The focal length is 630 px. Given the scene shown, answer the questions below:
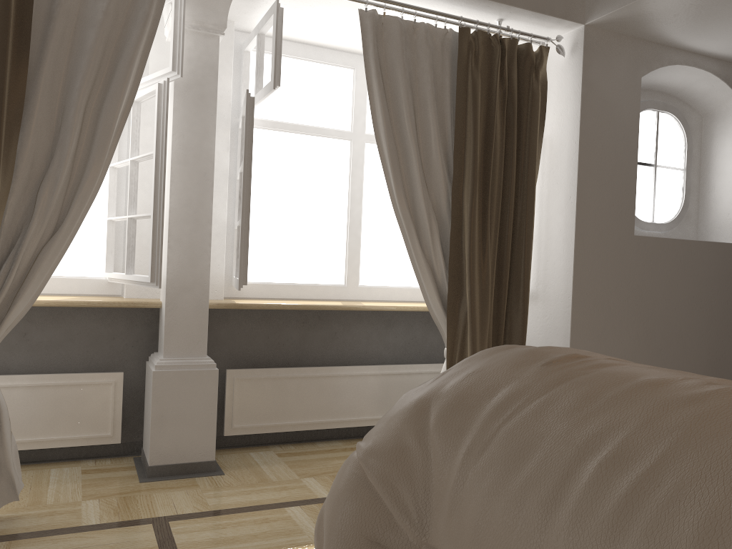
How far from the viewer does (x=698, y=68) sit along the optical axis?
3.61 m

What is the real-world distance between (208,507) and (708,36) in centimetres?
338

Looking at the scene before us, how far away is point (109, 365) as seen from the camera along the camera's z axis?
3196mm

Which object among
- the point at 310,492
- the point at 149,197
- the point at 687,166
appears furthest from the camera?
the point at 687,166

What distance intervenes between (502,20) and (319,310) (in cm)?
183

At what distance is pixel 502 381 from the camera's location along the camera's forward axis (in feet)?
2.74

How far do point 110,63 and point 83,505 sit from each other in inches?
70.0

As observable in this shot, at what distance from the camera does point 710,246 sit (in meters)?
3.68

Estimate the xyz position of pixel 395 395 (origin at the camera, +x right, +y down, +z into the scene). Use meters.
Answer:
(0.18, 0.72, 3.75)

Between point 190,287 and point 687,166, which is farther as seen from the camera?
point 687,166

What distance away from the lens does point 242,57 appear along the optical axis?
3508 millimetres

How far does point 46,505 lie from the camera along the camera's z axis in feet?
8.32

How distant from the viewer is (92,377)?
306cm

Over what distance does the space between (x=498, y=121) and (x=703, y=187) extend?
1.64 meters

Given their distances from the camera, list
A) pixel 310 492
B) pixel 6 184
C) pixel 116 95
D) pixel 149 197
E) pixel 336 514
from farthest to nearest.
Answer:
pixel 149 197
pixel 310 492
pixel 116 95
pixel 6 184
pixel 336 514

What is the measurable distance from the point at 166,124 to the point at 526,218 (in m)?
1.78

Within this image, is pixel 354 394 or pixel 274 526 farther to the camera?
pixel 354 394

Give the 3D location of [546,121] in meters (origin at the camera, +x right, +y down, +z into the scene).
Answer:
(0.99, -0.84, 3.49)

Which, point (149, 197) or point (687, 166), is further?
point (687, 166)

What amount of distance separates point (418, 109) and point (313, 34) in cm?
89

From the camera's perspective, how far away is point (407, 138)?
9.96 feet

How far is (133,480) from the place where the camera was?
2.86 metres

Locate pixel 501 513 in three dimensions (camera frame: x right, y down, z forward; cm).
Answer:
(14, 25, 66)
